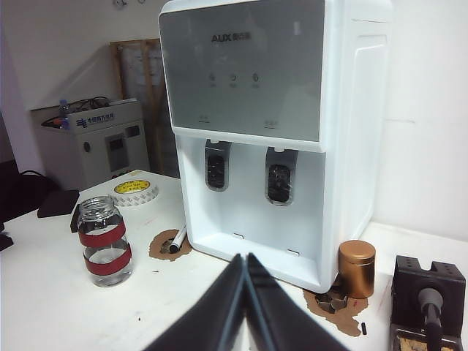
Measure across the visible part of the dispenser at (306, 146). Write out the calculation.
True size ≈ 32.6 cm
Edges: (177, 146), (378, 146)
Apparent size = 378 - 177 = 201 px
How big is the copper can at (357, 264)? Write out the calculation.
True size ≈ 7.7 cm
Edges: (357, 240), (357, 297)
Apparent size = 297 - 240 = 57 px
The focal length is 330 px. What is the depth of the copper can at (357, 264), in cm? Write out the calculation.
Distance from the camera = focal length × true size / apparent size = 330 × 7.7 / 57 = 44.6 cm
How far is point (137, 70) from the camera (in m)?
2.19
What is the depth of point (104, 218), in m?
0.47
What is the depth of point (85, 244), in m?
0.47
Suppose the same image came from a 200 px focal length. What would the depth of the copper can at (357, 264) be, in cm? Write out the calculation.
Distance from the camera = focal length × true size / apparent size = 200 × 7.7 / 57 = 27.0 cm
